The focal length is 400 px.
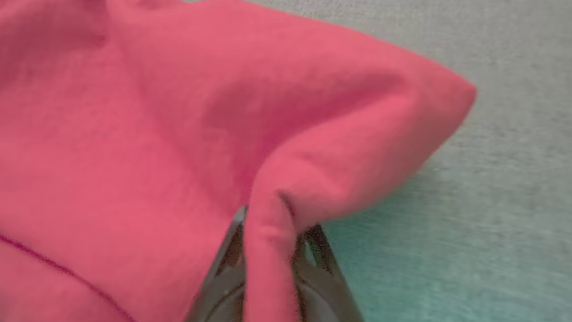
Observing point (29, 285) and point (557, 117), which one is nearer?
point (29, 285)

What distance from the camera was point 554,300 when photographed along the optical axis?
0.320 feet

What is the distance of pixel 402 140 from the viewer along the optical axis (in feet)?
0.30

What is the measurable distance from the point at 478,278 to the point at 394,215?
2.7cm

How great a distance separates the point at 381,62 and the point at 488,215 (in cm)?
5.4

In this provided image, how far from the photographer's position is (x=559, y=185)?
118 millimetres

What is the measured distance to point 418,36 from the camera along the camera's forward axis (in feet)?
0.56

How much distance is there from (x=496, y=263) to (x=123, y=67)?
12.4 cm

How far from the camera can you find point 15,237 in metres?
0.10

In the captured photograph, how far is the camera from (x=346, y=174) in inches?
3.41

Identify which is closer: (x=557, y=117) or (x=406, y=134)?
(x=406, y=134)

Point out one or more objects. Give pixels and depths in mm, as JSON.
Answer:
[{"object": "red garment", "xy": [75, 131], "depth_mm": 119}]

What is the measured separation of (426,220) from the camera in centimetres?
11.3

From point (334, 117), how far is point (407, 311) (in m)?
0.05

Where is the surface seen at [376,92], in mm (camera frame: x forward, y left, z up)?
(97, -22, 16)

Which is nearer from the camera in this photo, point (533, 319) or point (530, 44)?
point (533, 319)

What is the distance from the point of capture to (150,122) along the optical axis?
4.66 inches

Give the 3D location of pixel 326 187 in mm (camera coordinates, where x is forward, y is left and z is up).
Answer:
(84, -8, -6)
